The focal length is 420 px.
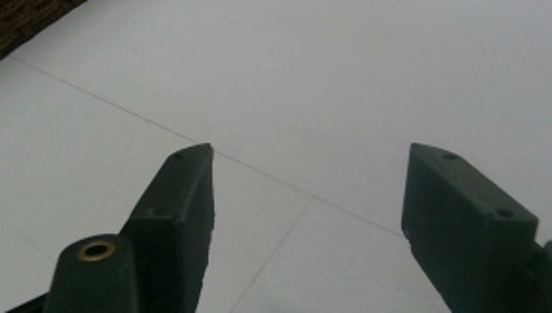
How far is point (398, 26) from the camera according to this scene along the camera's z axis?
0.900ft

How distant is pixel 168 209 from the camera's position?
75 mm

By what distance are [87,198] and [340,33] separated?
0.610ft

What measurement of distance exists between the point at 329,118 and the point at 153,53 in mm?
146

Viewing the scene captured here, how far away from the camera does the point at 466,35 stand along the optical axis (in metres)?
0.257

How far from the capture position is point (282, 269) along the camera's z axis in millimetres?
178

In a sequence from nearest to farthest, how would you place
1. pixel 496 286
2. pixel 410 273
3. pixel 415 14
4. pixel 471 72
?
pixel 496 286 → pixel 410 273 → pixel 471 72 → pixel 415 14

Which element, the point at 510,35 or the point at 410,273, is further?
the point at 510,35

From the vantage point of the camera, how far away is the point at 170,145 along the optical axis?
23.7 centimetres

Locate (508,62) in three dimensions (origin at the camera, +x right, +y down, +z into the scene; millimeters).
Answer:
(131, -53, 236)

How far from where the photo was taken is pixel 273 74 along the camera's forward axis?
26.3 cm

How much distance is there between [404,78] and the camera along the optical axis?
0.241 m

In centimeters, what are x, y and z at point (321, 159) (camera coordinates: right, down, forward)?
(2.3, 0.1, 21.4)

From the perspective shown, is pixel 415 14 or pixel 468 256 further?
pixel 415 14

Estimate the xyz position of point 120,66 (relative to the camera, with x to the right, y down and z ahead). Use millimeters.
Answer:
(-110, -64, 296)

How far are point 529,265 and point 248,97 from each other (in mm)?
199

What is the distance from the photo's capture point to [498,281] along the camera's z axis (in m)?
0.073

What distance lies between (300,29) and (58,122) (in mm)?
171

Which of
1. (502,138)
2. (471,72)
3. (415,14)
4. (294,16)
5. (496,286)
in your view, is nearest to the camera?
(496,286)

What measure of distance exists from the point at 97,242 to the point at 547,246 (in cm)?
7.5

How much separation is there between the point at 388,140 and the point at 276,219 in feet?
0.232

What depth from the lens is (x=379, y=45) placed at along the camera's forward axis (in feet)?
0.869
